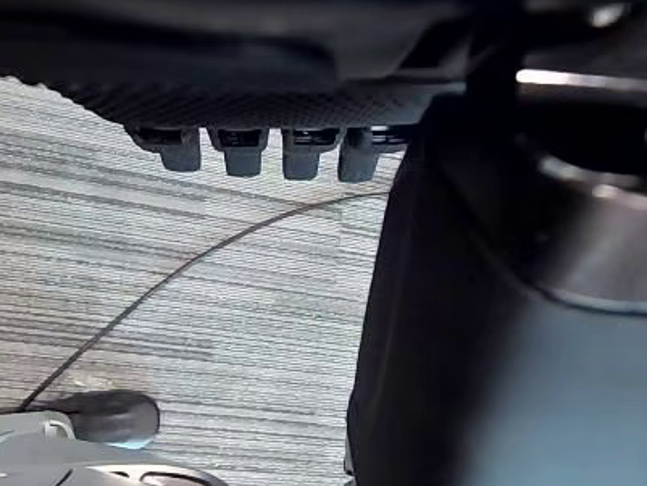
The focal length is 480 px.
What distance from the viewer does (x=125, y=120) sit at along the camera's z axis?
73mm

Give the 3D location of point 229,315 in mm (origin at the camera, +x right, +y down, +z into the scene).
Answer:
(-118, 91, 590)

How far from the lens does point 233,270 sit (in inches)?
23.49

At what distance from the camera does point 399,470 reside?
0.167 ft

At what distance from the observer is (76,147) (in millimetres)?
544

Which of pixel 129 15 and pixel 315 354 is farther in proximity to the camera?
pixel 315 354

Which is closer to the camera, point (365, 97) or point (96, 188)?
point (365, 97)

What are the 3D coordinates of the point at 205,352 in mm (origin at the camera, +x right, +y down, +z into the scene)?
(-144, 134, 574)

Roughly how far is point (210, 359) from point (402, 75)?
0.56 m

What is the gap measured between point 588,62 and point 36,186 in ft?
1.97

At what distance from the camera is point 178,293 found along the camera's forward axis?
0.57 metres

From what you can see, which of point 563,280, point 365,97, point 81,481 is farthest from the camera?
point 81,481

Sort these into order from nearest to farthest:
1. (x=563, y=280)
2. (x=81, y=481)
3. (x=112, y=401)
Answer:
(x=563, y=280) → (x=81, y=481) → (x=112, y=401)

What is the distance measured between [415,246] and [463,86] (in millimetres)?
18

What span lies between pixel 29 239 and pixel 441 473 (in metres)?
0.59

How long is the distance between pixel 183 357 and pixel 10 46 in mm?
553

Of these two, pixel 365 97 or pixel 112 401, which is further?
pixel 112 401

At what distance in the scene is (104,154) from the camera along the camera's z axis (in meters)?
0.55

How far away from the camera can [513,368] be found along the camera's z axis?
4.2cm

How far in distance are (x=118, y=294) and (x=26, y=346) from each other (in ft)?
0.36

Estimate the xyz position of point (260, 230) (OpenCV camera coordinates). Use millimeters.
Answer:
(-83, -16, 617)

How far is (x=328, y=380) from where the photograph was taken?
24.68 inches

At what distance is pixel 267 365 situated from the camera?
601mm
